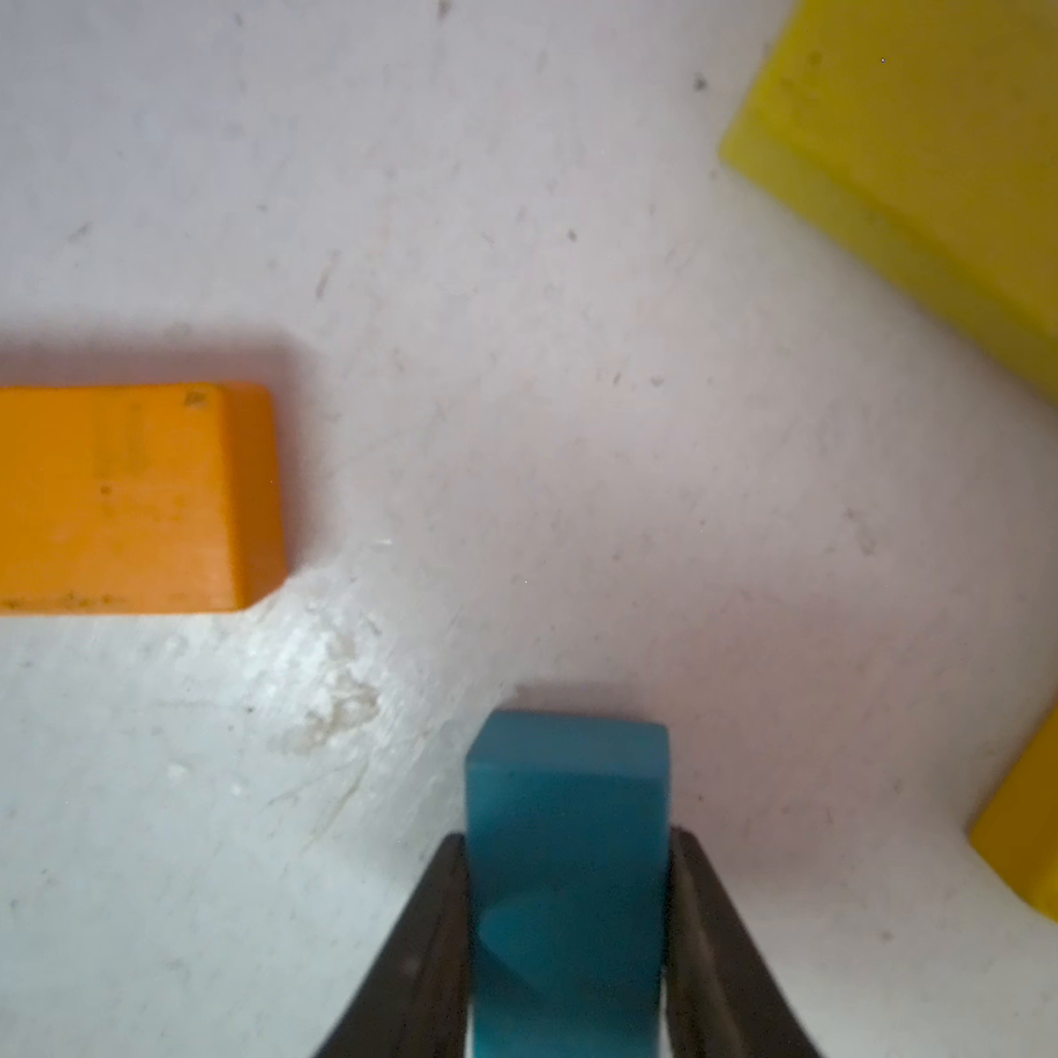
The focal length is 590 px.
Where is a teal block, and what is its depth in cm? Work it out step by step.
Location: (569, 784)
Edges: (470, 884), (666, 884)
Apparent size = 666 − 470 = 196 px
Actual size ≈ 2.7 cm
Distance from the camera = focal length × actual size / apparent size = 590 × 2.7 / 196 = 8.1 cm
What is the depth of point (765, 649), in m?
0.10
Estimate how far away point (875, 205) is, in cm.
7.3
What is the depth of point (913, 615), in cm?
9.7
